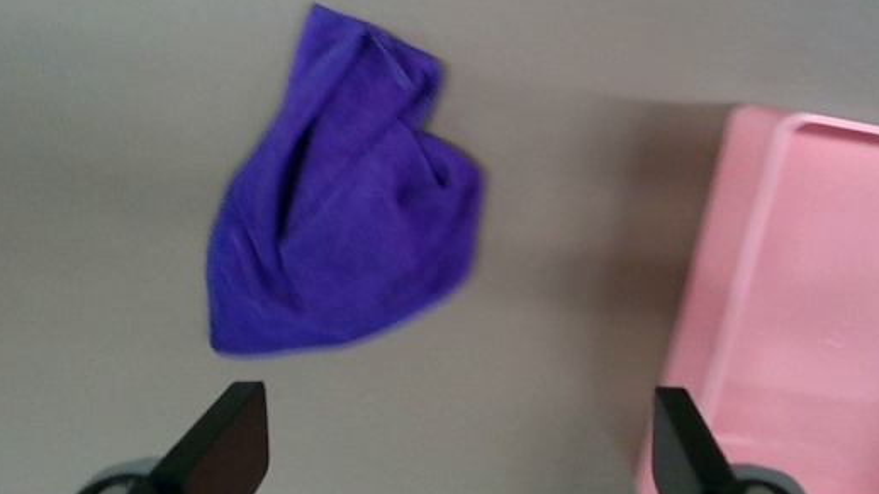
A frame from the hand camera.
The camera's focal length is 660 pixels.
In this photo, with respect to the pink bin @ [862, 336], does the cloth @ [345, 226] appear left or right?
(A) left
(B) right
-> A
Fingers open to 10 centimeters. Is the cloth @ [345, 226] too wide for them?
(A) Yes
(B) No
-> A
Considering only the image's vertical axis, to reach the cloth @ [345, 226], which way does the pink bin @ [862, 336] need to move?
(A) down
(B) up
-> B
